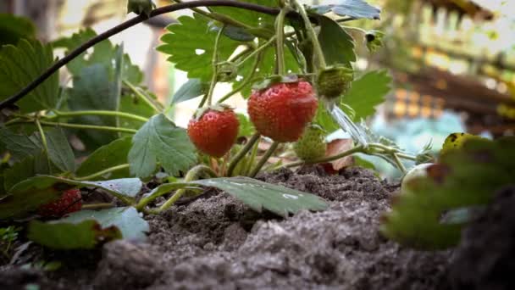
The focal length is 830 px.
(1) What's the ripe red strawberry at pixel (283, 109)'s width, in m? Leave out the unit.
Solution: 0.028
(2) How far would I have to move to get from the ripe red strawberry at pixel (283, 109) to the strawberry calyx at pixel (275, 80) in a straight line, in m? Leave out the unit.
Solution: 0.014
